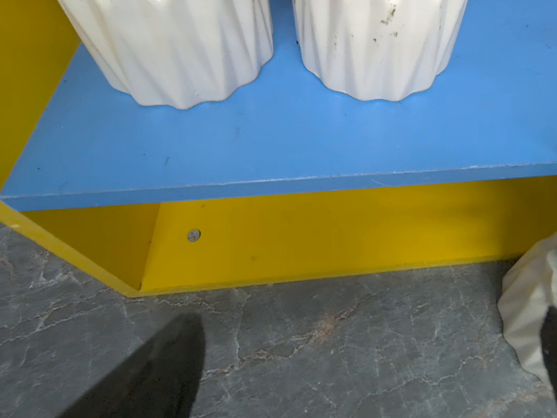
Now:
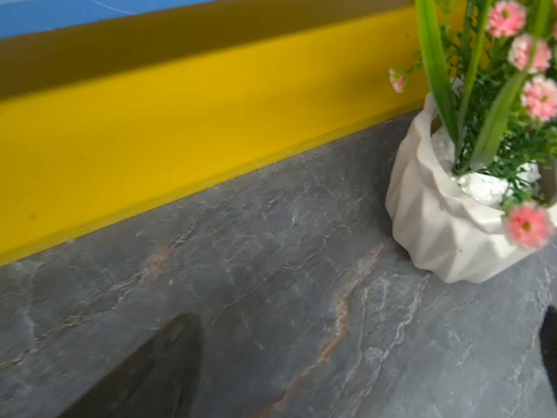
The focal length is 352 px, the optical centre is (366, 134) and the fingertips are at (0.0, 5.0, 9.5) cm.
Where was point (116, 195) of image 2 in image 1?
[306, 259]
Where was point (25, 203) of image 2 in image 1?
[252, 247]
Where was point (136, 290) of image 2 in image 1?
[307, 348]
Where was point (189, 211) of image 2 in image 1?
[353, 290]
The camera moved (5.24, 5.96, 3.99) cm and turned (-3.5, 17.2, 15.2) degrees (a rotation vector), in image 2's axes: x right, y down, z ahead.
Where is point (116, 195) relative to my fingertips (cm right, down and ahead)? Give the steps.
Match in image 1: (306, 259)
Lens distortion: small
With the camera's turn undone = (306, 259) rotated by (3.5, -17.2, -15.2) degrees = (228, 272)
Parallax in x = 228 - 116 = 112 px
Pixels from centre = 228 - 366 = -138 px
Depth = (focal length * move right - pixels from centre * move ahead) / parallax = (352 * 5.24 - (-138) * 3.99) / 112 = (1844.48 - (-550.62)) / 112 = 2395.1 / 112 = 21.4 cm
Right of the camera ≈ -15.3 cm
Down from the camera ≈ 3.5 cm
Offset = (right, down, depth) - fingertips = (-15.3, 3.5, 21.4) - (0.0, 5.0, 9.5) = (-15.3, -1.5, 11.9) cm
Between the fingers? no
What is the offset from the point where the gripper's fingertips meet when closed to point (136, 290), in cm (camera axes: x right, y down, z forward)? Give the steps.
Match in image 1: (307, 348)
Lens distortion: small
With the camera's turn undone = (307, 348) rotated by (3.5, -17.2, -15.2) degrees = (256, 356)
Parallax in x = 256 - 136 = 120 px
Pixels from centre = 256 - 366 = -110 px
Depth = (focal length * move right - pixels from centre * move ahead) / parallax = (352 * 5.24 - (-110) * 3.99) / 120 = (1844.48 - (-438.9)) / 120 = 2283.38 / 120 = 19.0 cm
Right of the camera ≈ -12.4 cm
Down from the camera ≈ 7.9 cm
Offset = (right, down, depth) - fingertips = (-12.4, 7.9, 19.0) - (0.0, 5.0, 9.5) = (-12.4, 2.9, 9.5) cm
Between the fingers? no
